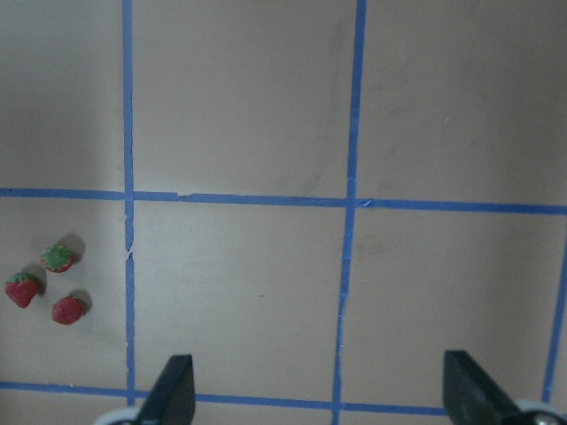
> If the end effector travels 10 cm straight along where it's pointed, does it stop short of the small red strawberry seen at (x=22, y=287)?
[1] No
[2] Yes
2
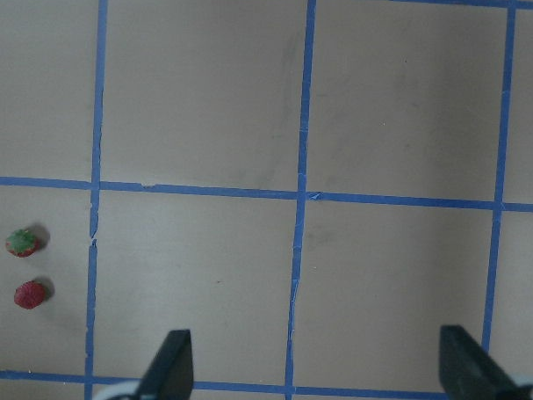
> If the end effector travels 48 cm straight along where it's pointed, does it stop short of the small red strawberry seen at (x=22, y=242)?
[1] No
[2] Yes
1
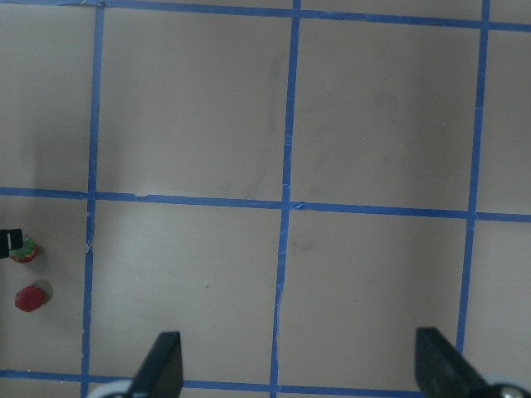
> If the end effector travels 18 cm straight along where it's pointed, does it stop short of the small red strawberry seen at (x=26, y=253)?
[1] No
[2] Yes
2
